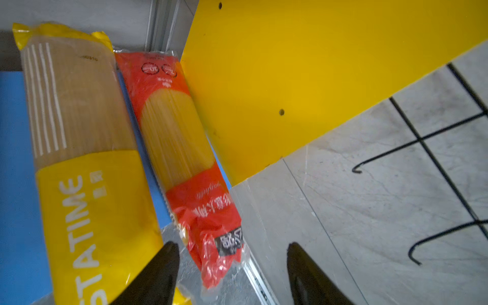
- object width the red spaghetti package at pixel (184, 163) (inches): 2.7
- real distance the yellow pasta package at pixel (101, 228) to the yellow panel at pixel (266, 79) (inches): 7.2
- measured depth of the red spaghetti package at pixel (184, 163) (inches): 7.7
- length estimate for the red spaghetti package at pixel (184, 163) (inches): 10.8
